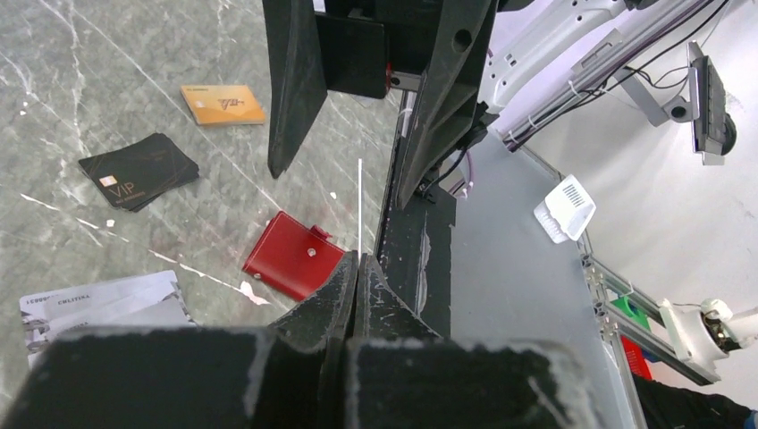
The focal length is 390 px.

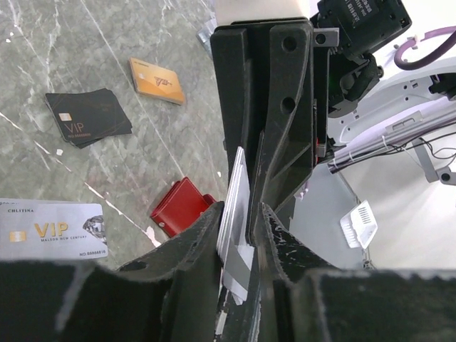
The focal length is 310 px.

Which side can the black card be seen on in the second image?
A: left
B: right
A
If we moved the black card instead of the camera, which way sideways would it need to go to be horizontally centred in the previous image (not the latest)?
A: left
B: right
B
